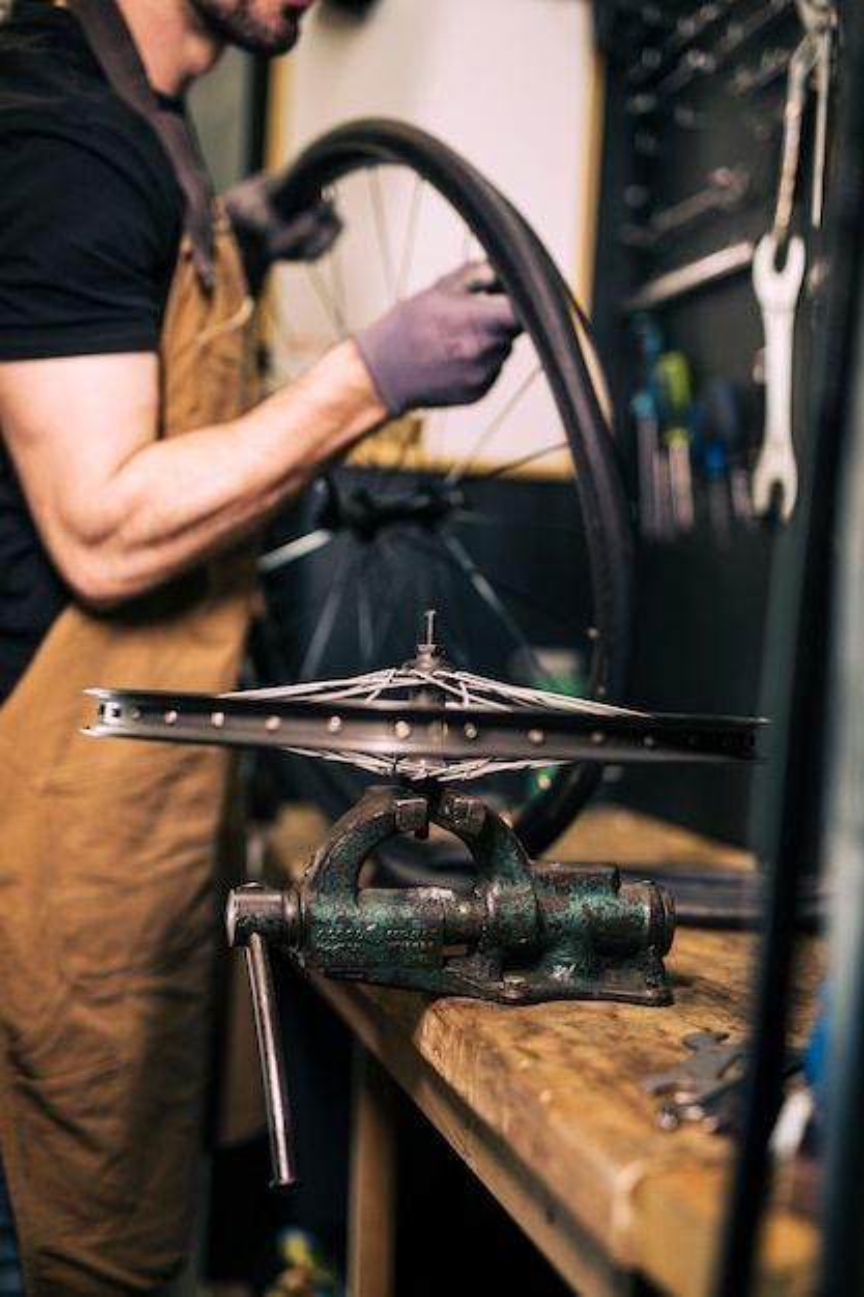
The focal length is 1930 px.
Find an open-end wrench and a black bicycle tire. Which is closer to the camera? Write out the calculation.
Open-end wrench: at (778, 371), depth ≈ 187.6 cm
Black bicycle tire: at (562, 380), depth ≈ 156.4 cm
Depths: 156.4 < 187.6
Answer: black bicycle tire
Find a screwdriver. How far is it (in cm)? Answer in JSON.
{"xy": [676, 431], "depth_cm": 233.3}
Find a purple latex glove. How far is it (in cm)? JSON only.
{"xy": [442, 342], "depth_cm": 163.5}
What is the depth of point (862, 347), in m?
1.05
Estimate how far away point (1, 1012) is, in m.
1.67
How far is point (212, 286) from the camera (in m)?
1.77
